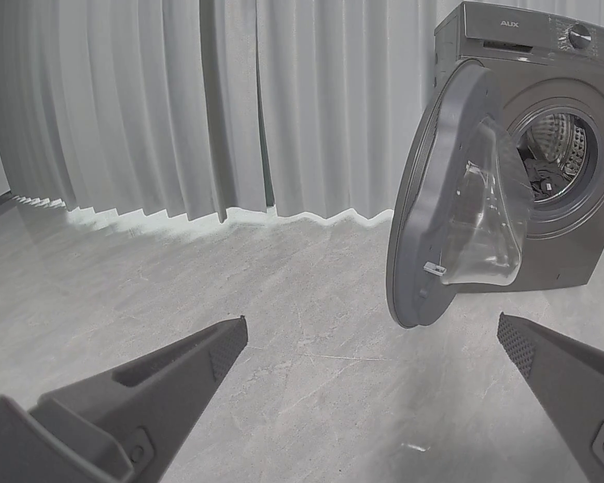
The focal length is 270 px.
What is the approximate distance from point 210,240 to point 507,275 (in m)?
1.22

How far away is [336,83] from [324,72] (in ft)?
0.23

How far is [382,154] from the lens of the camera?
3.614ft

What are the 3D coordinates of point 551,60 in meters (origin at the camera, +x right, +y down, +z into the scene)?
(0.544, -0.388, 0.337)

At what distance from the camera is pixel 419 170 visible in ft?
0.83

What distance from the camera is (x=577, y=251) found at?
57.6 centimetres

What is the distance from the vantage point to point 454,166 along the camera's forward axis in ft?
0.83

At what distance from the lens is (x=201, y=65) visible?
90.2 centimetres

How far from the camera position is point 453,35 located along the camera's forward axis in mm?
442

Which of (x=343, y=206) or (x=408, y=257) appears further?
(x=343, y=206)

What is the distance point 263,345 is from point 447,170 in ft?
2.33

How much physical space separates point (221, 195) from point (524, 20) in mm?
1259

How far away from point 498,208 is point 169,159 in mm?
1277

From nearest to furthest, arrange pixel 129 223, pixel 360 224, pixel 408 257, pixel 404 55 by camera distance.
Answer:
1. pixel 408 257
2. pixel 404 55
3. pixel 360 224
4. pixel 129 223

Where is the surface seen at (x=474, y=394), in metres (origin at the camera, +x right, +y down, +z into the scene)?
(0.390, 0.397, 0.540)

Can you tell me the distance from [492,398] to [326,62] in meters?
1.24

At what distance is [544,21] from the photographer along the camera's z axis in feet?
0.97

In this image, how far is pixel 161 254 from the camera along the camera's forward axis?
4.059ft

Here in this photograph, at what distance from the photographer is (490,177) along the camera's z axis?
29.5cm

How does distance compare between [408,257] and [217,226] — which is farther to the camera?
[217,226]

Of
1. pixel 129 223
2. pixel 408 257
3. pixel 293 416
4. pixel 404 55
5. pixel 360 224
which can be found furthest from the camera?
pixel 129 223

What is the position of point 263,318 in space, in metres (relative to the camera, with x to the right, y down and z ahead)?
(-0.125, 0.245, 0.876)

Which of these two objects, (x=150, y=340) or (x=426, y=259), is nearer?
(x=426, y=259)
